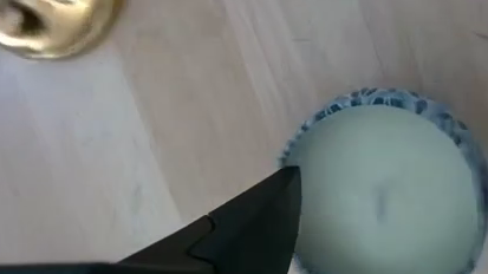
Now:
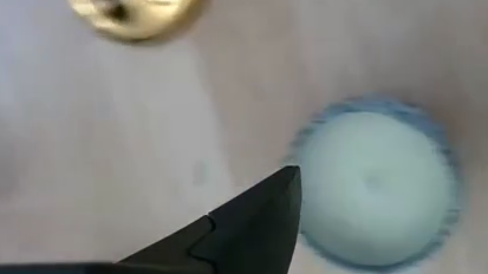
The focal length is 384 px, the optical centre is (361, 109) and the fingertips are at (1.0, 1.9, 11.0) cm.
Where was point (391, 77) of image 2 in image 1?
[346, 76]
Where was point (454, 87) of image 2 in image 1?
[422, 80]
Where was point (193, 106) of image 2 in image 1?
[122, 124]
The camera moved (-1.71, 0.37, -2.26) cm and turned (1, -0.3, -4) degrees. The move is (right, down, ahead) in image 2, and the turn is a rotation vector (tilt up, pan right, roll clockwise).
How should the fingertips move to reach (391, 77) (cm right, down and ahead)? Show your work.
Match in image 1: (346, 76)
Lens distortion: small
With the camera's turn undone = (346, 76) rotated by (-1, 0.3, 4) degrees = (350, 82)
Disparity in x = 350 − 391 = -41 px
Pixels from centre = 350 − 361 = -11 px
Depth = (focal length × move right − pixels from centre × move ahead) ÷ disparity = (384 × (-1.71) − (-11) × (-2.26)) ÷ (-41) = (-656.64 − 24.86) ÷ (-41) = -681.5 ÷ (-41) = 16.6 cm
Right of the camera = (x − centre x) × depth ÷ focal length = (391 − 361) × 16.6 ÷ 384 = 1.3 cm
Down from the camera = (y − centre y) × depth ÷ focal length = (77 − 109) × 16.6 ÷ 384 = -1.4 cm
From the fingertips = (right, down, depth) − fingertips = (1.3, -1.4, 16.6) − (1.0, 1.9, 11.0) = (0.3, -3.3, 5.6) cm
Between the fingers? no
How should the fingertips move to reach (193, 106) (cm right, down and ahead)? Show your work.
Match in image 1: (122, 124)
Lens distortion: small
With the camera's turn undone = (122, 124) rotated by (-1, 0.3, 4) degrees = (124, 114)
Disparity in x = 124 − 193 = -69 px
Pixels from centre = 124 − 361 = -237 px
Depth = (focal length × move right − pixels from centre × move ahead) ÷ disparity = (384 × (-1.71) − (-237) × (-2.26)) ÷ (-69) = (-656.64 − 535.62) ÷ (-69) = -1192.26 ÷ (-69) = 17.3 cm
Right of the camera = (x − centre x) × depth ÷ focal length = (193 − 361) × 17.3 ÷ 384 = -7.6 cm
Down from the camera = (y − centre y) × depth ÷ focal length = (106 − 109) × 17.3 ÷ 384 = -0.1 cm
From the fingertips = (right, down, depth) − fingertips = (-7.6, -0.1, 17.3) − (1.0, 1.9, 11.0) = (-8.6, -2.0, 6.3) cm
Between the fingers? no
